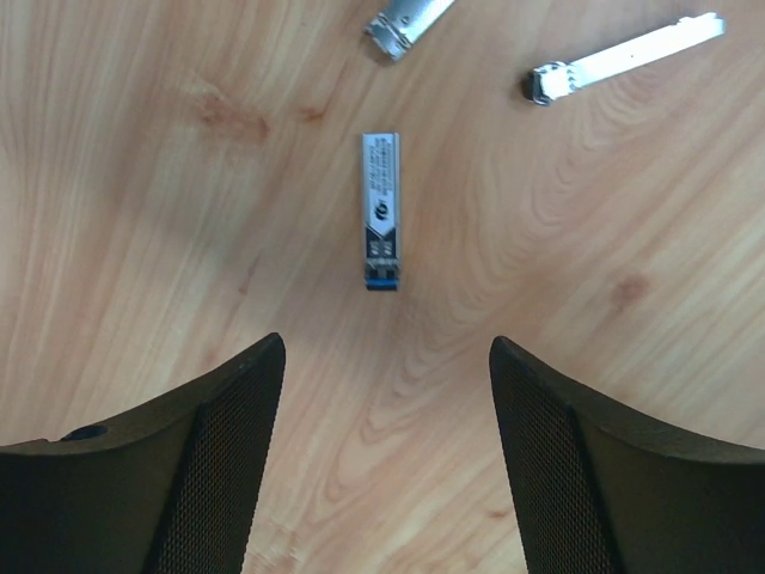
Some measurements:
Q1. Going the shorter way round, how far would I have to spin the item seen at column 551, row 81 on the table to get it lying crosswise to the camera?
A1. 22 deg

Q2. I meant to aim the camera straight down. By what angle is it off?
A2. 22 deg

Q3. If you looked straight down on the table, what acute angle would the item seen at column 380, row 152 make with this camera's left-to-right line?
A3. 89 deg

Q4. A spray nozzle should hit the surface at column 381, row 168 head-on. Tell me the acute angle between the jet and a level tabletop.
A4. 77 deg

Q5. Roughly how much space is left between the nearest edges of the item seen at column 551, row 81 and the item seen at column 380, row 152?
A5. 4 centimeters

